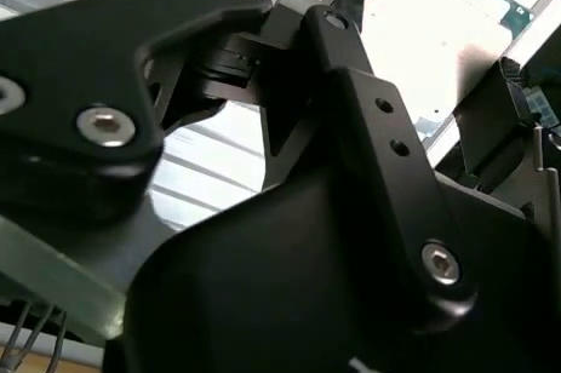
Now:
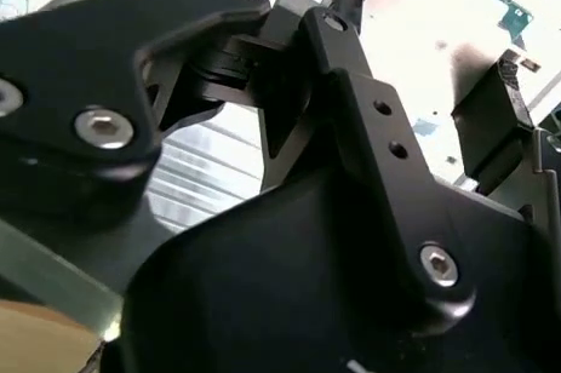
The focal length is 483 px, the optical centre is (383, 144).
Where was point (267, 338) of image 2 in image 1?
on the gripper
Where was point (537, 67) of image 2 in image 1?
hidden
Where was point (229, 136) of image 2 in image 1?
hidden
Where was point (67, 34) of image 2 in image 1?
on the gripper
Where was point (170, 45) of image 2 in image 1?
on the gripper
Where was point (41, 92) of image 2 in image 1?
on the gripper
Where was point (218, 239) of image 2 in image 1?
on the gripper
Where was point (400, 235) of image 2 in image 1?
on the gripper
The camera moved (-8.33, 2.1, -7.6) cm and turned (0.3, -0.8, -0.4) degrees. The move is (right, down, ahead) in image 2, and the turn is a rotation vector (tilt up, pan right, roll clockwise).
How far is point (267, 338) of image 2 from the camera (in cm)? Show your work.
In image 1: it moves with the camera, so can't triangulate
Depth by eye: about 5.8 cm
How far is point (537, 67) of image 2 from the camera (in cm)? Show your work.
In image 1: hidden, so can't triangulate
Depth by eye: about 39.5 cm
